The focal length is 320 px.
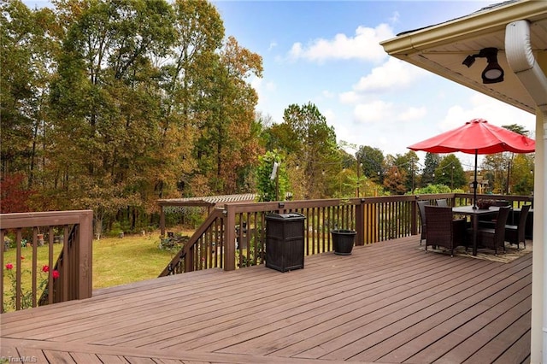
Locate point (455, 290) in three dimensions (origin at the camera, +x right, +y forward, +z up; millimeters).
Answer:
(1986, 3490, -1192)

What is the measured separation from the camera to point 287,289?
3.50m

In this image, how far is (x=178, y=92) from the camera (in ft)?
54.1

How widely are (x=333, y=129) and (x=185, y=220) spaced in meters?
11.0

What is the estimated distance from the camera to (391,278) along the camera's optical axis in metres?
3.91

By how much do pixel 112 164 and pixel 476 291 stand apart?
1496 cm

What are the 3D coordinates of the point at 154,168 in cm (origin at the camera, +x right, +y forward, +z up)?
(-582, 1557, 65)

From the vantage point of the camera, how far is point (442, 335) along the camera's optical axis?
96.5 inches

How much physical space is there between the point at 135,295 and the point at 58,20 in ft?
52.4

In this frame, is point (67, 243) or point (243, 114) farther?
point (243, 114)

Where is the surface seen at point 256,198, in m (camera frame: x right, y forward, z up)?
(-0.29, 5.59, -0.29)

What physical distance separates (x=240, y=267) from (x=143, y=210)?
13.8 metres

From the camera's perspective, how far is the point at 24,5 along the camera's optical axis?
1357 cm

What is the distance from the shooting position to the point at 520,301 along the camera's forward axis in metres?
3.17

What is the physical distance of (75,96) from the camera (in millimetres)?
13031

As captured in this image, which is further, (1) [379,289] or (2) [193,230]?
(2) [193,230]

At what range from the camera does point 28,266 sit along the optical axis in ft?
35.4

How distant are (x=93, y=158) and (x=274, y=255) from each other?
12554mm

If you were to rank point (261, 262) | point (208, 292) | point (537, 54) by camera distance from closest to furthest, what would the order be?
point (537, 54)
point (208, 292)
point (261, 262)

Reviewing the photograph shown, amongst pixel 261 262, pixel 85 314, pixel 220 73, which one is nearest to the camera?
pixel 85 314

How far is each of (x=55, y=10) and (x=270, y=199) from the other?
15346mm

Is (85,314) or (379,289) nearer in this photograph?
(85,314)

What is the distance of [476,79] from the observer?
2.76 m
